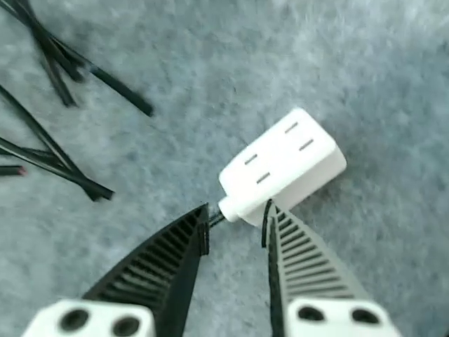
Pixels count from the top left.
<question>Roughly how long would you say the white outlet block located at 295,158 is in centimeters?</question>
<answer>5.7</answer>
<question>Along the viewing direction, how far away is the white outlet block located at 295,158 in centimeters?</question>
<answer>13.1</answer>
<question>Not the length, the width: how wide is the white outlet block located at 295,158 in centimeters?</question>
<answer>3.4</answer>
